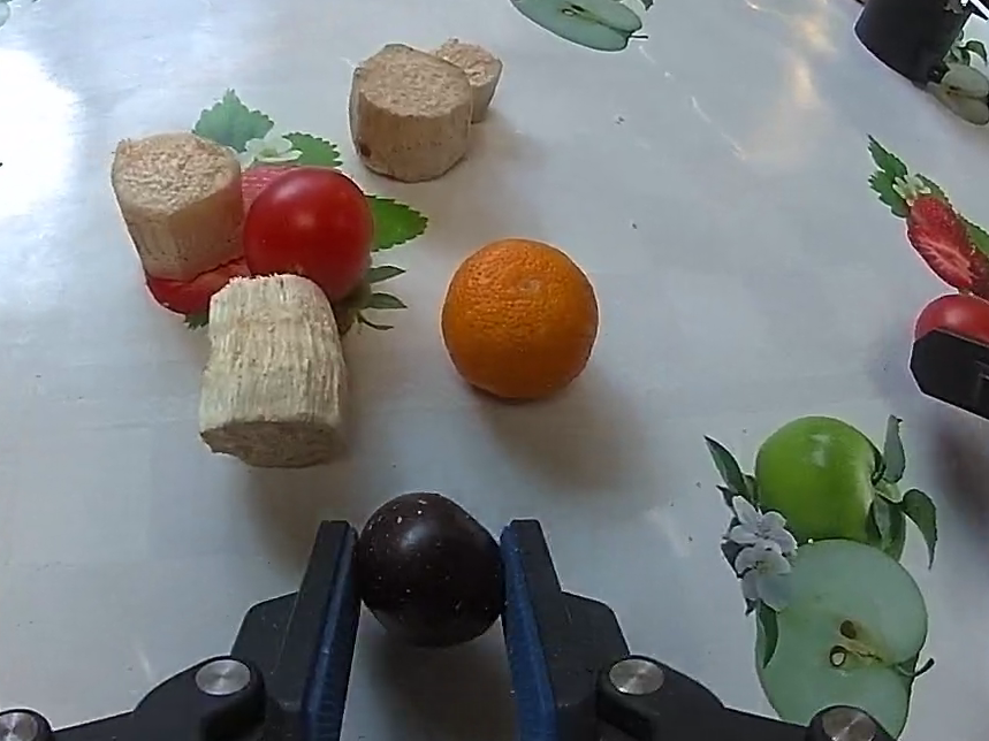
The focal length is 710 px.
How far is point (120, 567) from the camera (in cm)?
12.8
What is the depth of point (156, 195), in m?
0.15
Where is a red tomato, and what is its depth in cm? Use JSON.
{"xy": [311, 219], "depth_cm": 15.1}
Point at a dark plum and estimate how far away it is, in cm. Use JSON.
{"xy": [426, 567], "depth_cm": 11.0}
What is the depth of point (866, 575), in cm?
15.0
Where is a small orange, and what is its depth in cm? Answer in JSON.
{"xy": [516, 307], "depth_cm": 14.5}
